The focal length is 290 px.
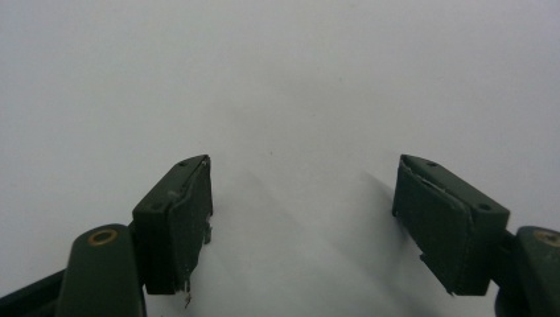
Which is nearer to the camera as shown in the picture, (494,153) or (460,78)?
(494,153)

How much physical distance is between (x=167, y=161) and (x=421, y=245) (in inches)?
3.83

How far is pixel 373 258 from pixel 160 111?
109mm

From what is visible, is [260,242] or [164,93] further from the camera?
[164,93]

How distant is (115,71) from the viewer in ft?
0.471

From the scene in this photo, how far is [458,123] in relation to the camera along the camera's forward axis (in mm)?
128

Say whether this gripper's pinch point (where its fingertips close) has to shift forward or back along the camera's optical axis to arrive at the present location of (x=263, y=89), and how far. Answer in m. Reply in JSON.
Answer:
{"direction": "forward", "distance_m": 0.025}

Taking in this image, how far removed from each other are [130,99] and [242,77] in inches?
2.12

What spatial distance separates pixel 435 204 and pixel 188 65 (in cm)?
12.7

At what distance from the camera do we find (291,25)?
0.161 metres

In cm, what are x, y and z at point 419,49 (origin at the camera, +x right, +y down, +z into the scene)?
(7.4, -5.7, 15.1)

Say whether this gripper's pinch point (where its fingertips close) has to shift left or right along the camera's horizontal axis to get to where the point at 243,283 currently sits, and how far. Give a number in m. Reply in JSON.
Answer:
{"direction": "left", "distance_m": 0.021}

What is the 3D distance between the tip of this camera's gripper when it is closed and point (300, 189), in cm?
0.6

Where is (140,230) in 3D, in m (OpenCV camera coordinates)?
(-0.030, 0.016, 0.062)

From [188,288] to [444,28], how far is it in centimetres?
18.1

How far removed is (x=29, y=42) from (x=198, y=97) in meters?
0.105

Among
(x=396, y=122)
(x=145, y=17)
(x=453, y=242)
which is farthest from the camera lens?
(x=145, y=17)

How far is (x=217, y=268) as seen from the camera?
0.099 metres

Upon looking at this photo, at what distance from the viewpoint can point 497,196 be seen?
0.366ft

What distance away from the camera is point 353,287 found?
3.78 inches

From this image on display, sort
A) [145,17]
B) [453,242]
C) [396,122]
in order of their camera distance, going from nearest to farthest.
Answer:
[453,242] → [396,122] → [145,17]

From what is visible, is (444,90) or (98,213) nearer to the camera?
(98,213)

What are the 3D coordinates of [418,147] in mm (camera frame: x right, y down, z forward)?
(59, -5, 122)

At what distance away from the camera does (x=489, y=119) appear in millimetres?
129

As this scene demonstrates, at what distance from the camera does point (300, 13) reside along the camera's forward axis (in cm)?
16.6

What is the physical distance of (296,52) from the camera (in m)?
0.150

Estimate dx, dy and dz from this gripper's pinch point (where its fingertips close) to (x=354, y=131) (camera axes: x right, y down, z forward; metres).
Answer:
(0.024, -0.018, 0.014)
